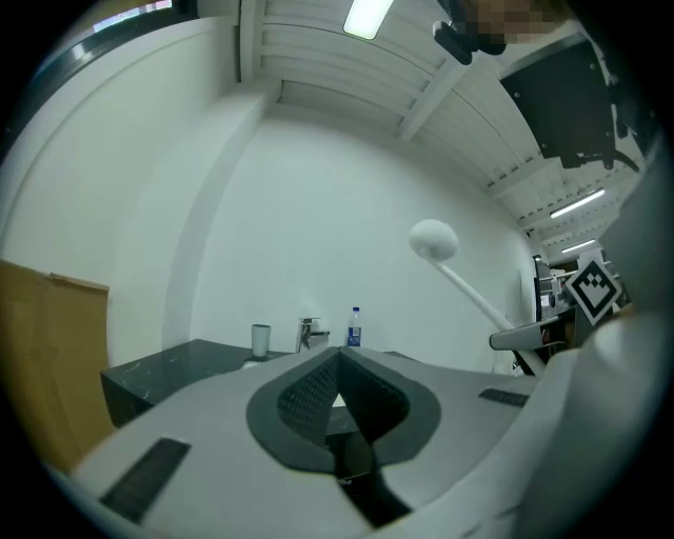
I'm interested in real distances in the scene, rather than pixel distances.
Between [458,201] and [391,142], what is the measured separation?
1020 mm

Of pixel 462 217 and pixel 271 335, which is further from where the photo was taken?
pixel 462 217

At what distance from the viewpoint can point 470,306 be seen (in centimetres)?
121.5

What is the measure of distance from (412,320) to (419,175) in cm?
138.9

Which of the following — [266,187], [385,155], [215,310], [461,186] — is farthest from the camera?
[461,186]

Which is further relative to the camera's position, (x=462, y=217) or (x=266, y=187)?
(x=462, y=217)

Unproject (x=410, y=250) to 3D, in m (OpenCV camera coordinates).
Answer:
(0.507, -0.139, 1.091)

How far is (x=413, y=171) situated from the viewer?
1.353m

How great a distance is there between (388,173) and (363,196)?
41.8 cm

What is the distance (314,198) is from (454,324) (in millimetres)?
1431

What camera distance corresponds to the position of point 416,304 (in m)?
1.014

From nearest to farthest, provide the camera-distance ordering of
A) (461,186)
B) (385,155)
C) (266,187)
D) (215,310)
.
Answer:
(215,310) < (266,187) < (385,155) < (461,186)

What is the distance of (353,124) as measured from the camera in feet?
4.162

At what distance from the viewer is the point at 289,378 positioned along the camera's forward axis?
2.53 inches

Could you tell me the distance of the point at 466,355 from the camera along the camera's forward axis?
1.104m

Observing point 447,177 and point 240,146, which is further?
point 447,177

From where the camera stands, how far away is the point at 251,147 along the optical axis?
2.846ft

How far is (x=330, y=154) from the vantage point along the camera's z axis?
1.064 meters

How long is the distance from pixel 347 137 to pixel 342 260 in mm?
1160

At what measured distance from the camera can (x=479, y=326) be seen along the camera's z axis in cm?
122.8

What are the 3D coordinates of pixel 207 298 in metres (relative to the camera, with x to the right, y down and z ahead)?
(-0.653, 0.145, 0.649)

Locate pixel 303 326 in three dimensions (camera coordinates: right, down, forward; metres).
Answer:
(-0.166, 0.265, 0.696)

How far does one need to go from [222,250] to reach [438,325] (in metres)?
1.483
